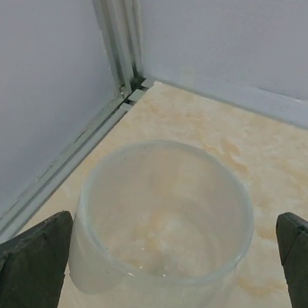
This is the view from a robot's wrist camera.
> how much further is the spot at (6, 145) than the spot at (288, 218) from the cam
About 9.2 inches.
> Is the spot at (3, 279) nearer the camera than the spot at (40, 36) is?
yes
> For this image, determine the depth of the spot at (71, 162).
Its depth is about 15.8 inches.
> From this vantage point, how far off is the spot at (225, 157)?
Estimated at 14.0 inches.
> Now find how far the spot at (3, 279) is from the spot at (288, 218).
Around 4.0 inches, point to point.
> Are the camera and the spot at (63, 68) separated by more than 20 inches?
no
